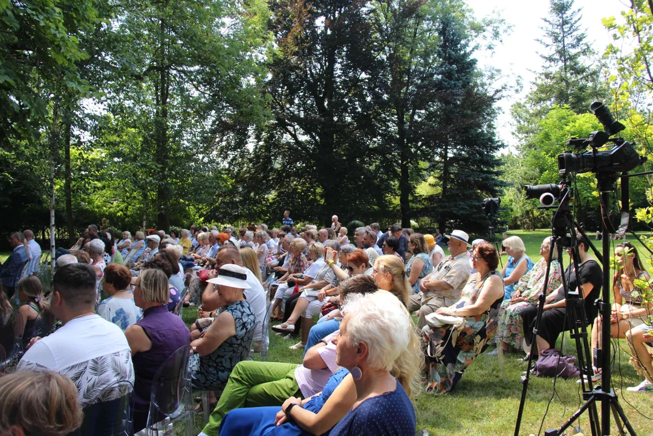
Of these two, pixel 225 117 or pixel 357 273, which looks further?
pixel 225 117

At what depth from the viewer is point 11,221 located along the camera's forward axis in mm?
24125

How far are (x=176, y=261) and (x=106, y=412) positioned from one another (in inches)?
143

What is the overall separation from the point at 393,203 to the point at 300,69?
866 centimetres

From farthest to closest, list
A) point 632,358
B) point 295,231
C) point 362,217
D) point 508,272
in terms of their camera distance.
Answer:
point 362,217, point 295,231, point 508,272, point 632,358

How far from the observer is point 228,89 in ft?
59.9

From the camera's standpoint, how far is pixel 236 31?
1866 cm

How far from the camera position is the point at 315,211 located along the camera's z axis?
23609mm

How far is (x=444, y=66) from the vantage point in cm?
2425

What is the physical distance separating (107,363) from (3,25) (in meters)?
5.21

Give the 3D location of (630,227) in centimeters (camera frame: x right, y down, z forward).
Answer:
(174, 5, 263)

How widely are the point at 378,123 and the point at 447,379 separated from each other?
70.3 feet

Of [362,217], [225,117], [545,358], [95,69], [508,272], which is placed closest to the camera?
[545,358]

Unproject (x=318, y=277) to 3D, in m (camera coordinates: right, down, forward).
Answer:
(-0.11, 0.89, 6.94)

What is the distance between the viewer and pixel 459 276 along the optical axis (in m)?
5.30

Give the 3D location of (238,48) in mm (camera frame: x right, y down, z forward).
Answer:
(-3409, -6572, 17859)

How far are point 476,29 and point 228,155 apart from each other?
16845 mm

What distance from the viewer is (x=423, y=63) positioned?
84.3ft

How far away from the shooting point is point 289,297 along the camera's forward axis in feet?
24.9

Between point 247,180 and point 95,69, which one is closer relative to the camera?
point 95,69

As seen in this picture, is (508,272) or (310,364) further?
(508,272)

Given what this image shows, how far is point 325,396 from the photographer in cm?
258

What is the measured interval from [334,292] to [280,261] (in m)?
4.20
